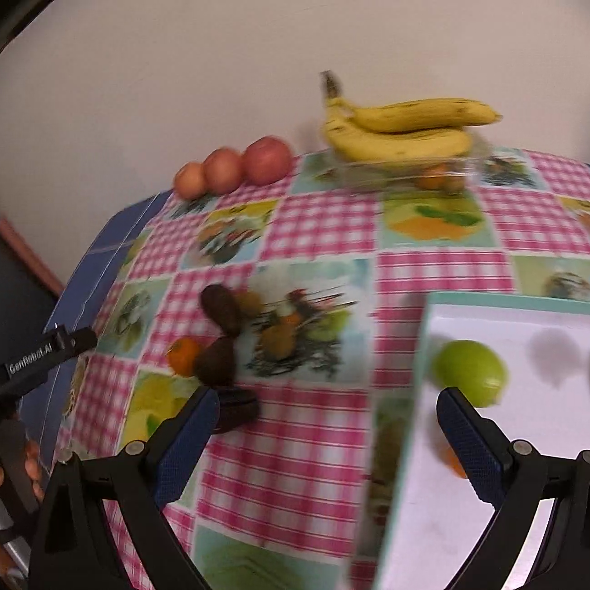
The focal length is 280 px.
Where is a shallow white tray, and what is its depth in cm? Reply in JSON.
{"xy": [558, 349], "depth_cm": 16.2}
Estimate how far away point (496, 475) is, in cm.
5.9
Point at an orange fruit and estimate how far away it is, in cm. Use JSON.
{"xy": [182, 353], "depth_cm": 21.4}
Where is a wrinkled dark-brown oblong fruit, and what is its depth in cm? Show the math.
Position in the image: (219, 306)
Edges: (212, 320), (235, 297)
Size in pixels = √((235 - 212)² + (320 - 297)²) = 33 px
Real size ≈ 3.0 cm
Depth = focal length × real size / size in pixels = 280 × 3.0 / 33 = 25.5 cm
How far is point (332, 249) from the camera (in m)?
0.27
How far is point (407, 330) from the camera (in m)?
0.21
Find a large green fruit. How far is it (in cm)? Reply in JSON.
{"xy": [467, 365], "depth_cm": 14.7}
